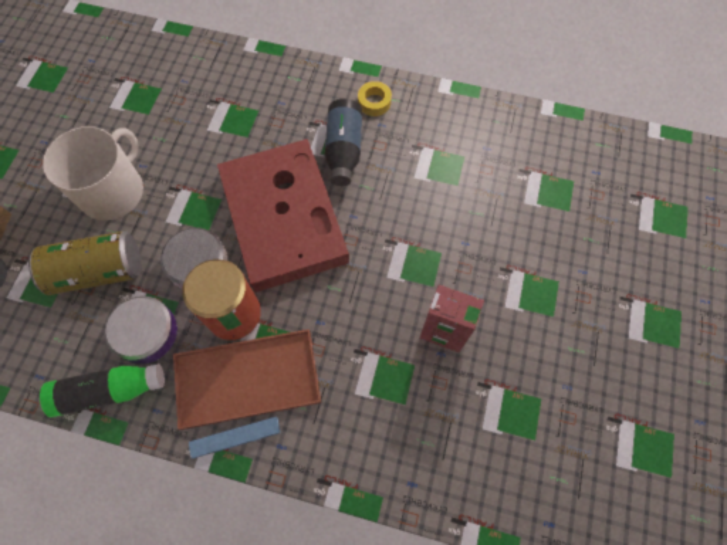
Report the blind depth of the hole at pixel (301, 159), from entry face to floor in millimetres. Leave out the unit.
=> 4
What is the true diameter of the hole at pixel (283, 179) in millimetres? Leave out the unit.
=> 32
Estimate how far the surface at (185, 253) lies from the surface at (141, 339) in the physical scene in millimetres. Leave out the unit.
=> 127
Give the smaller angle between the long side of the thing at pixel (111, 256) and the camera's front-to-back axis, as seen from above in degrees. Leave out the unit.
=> 79
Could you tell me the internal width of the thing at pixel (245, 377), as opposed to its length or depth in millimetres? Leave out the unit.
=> 91
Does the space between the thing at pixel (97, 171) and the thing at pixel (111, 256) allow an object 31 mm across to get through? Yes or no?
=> Yes.
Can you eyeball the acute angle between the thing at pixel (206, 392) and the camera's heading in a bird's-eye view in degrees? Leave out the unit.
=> 80
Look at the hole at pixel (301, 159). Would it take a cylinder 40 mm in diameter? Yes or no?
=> No.
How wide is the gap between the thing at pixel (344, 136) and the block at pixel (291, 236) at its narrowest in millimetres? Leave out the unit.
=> 11
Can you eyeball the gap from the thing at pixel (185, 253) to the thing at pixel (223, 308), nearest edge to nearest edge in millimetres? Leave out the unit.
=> 13
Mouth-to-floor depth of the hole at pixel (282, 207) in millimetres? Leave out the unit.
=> 19
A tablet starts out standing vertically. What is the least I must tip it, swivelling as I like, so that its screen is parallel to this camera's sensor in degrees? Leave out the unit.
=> 68
